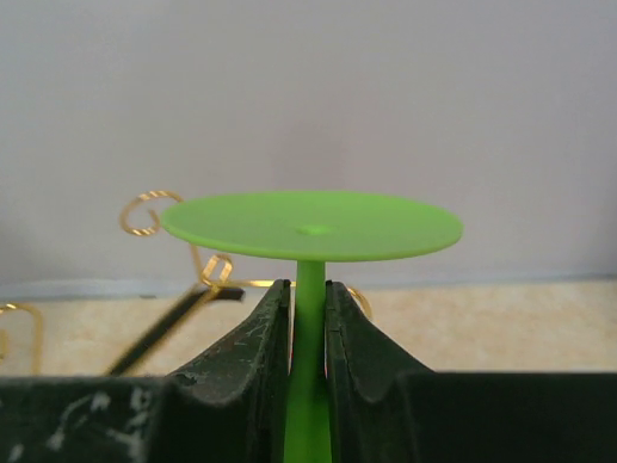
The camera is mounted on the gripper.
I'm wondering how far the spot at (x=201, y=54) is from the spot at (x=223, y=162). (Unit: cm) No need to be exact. Around 14 cm.
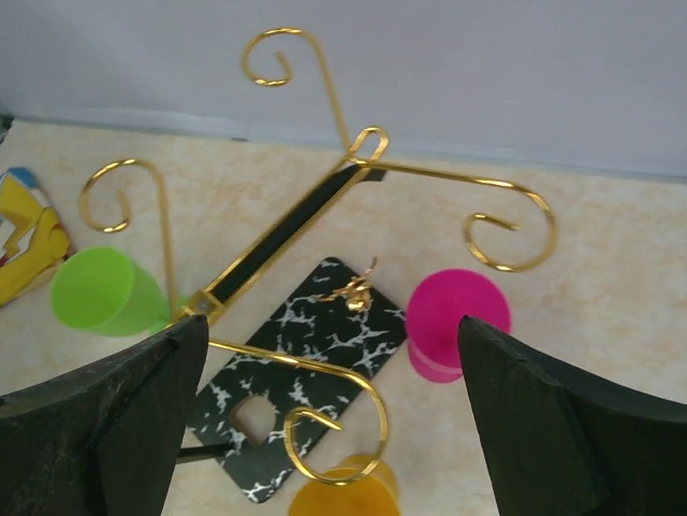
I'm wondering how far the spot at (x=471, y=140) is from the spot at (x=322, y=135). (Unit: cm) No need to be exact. Around 21 cm.
